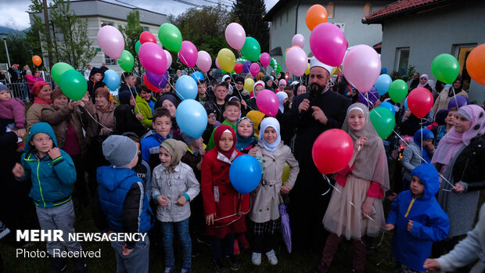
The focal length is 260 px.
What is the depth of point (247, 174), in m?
2.361
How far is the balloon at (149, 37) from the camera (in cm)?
494.1
